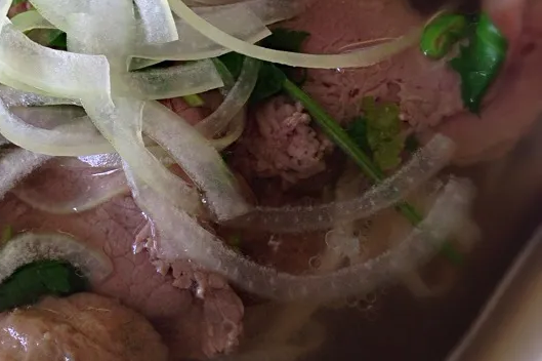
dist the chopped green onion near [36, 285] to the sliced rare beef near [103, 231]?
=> 1.4 cm
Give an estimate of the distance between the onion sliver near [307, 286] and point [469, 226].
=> 3.2 cm
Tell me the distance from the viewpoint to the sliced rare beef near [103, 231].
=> 18.3 cm
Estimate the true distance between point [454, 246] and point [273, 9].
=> 5.1 cm
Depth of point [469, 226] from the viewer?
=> 19.4 cm
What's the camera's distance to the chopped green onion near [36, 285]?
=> 17.9 cm
